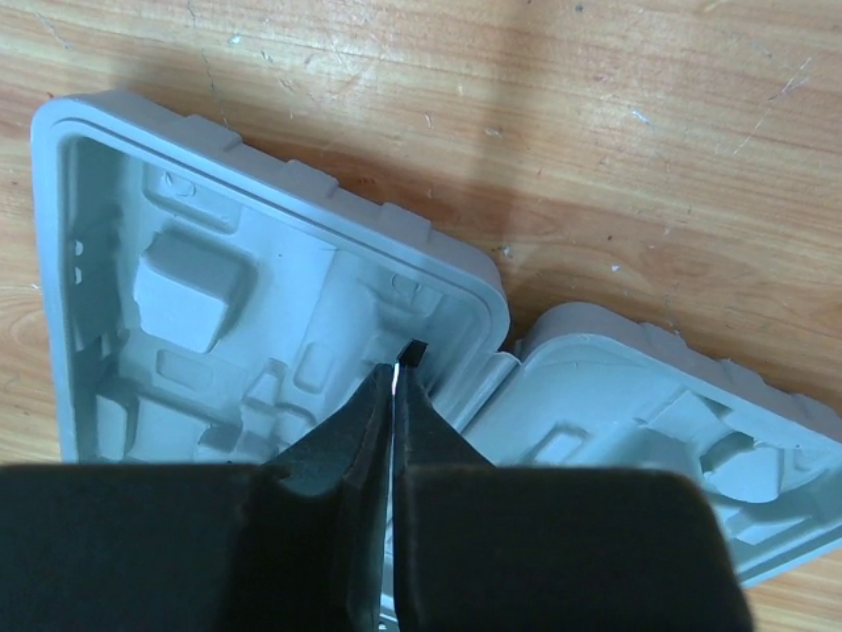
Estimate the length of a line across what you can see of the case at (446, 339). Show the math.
Real size: about 23.1 cm
Edge pixels: (41, 266), (831, 410)
Size in pixels = sqrt((831 - 41)^2 + (410 - 266)^2) = 803 px
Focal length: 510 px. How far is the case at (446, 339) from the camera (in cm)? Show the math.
Depth = focal length * real size / size in pixels = 510 * 23.1 / 803 = 14.7 cm
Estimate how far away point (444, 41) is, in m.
0.111
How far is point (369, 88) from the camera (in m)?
0.120
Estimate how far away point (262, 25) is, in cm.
11.5
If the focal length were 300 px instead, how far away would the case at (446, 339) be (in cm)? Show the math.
Depth = focal length * real size / size in pixels = 300 * 23.1 / 803 = 8.6 cm
